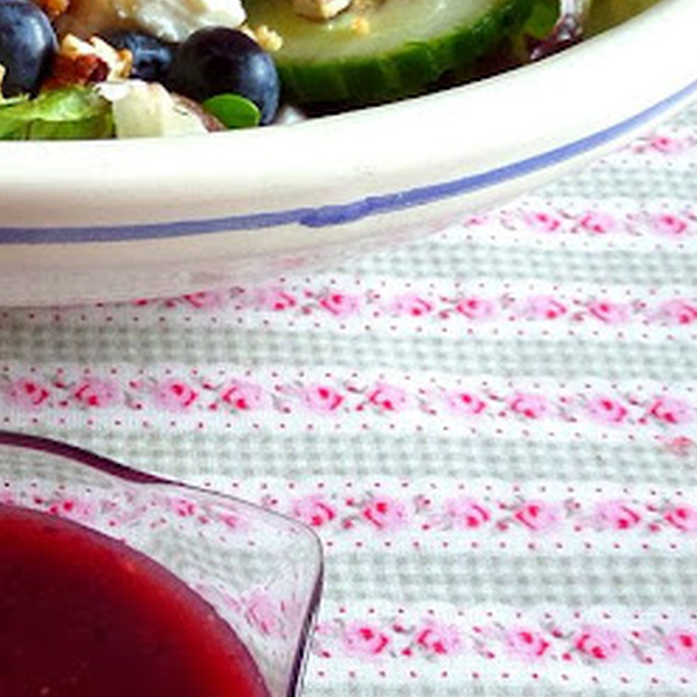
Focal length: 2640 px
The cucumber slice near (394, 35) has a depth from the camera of 14.5 inches.
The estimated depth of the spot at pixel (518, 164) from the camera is 12.8 inches.
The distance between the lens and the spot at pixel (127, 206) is 12.2 inches.
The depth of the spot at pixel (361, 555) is 13.0 inches.
